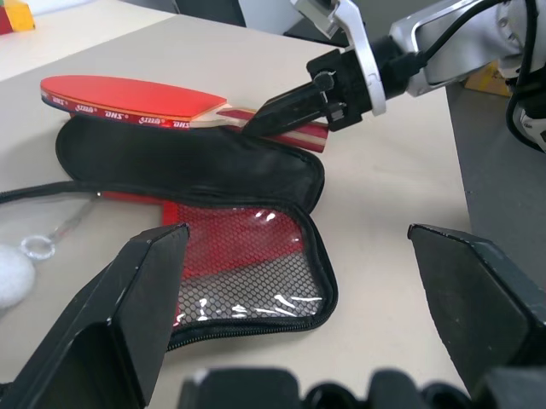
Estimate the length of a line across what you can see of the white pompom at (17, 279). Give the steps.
Real span: about 3.7 cm
Edge pixels: (17, 249), (17, 302)
Span in pixels = 302 - 249 = 53 px
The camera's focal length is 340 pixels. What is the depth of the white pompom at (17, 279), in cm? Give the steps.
Distance = focal length * real span / span in pixels = 340 * 3.7 / 53 = 23.7 cm
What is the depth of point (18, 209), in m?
0.283
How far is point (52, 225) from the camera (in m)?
0.270
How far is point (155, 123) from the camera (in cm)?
25.4
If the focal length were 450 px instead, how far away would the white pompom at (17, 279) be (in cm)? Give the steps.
Distance = focal length * real span / span in pixels = 450 * 3.7 / 53 = 31.4 cm
